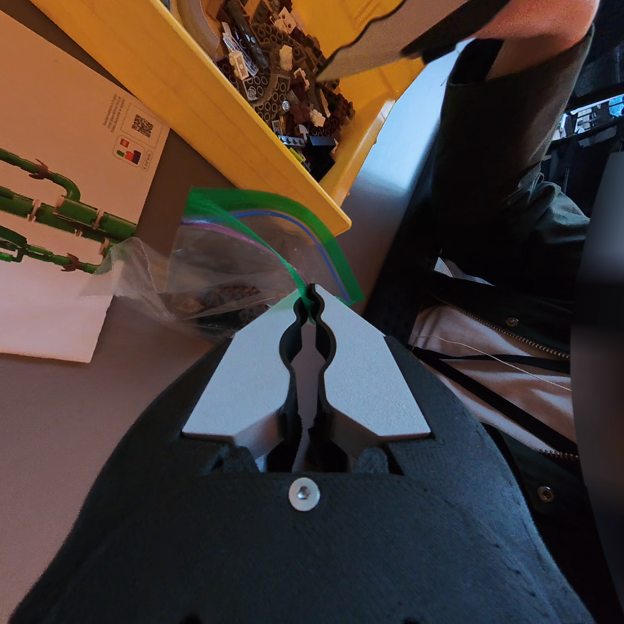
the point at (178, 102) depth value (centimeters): 17.2
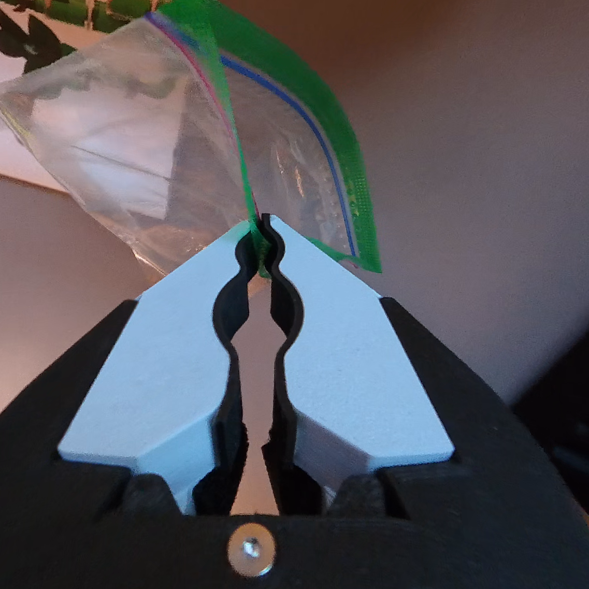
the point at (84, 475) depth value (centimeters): 6.2
